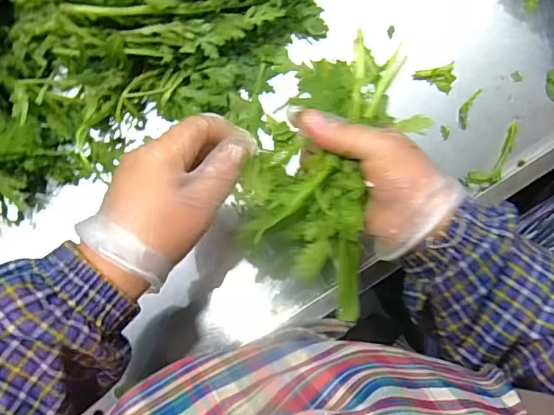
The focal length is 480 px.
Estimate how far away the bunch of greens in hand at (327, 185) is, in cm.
33.7
